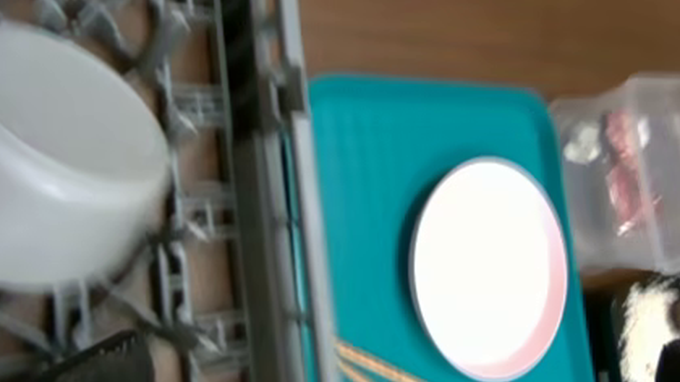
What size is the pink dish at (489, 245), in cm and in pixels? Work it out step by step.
Physical span ≈ 19.1 cm
Edge pixels: (489, 157), (489, 381)
Span in pixels = 381 - 157 = 224 px
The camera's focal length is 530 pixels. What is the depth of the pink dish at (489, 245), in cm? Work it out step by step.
Depth = focal length · physical span / span in pixels = 530 · 19.1 / 224 = 45.2 cm
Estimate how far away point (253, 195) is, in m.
0.310
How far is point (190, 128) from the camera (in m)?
0.318
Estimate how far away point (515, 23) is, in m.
0.557
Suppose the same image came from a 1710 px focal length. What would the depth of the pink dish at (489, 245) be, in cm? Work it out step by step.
Depth = focal length · physical span / span in pixels = 1710 · 19.1 / 224 = 145.8 cm
